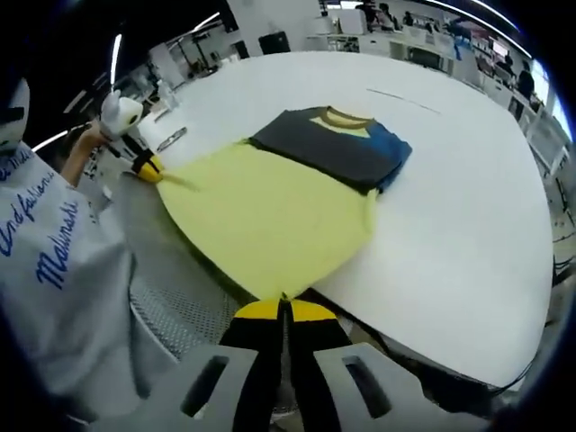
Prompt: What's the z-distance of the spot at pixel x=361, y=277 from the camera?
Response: 8.7 inches

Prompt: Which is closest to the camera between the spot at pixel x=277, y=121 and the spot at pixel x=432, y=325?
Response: the spot at pixel x=432, y=325

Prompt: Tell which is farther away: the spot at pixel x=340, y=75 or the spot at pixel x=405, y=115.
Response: the spot at pixel x=340, y=75

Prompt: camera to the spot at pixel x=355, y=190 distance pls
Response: 11.0 inches

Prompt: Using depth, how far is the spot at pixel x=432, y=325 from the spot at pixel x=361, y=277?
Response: 5.0 inches

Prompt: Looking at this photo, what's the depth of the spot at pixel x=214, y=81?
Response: 38.1 inches

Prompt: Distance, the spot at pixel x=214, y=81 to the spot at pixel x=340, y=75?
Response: 34.1 inches

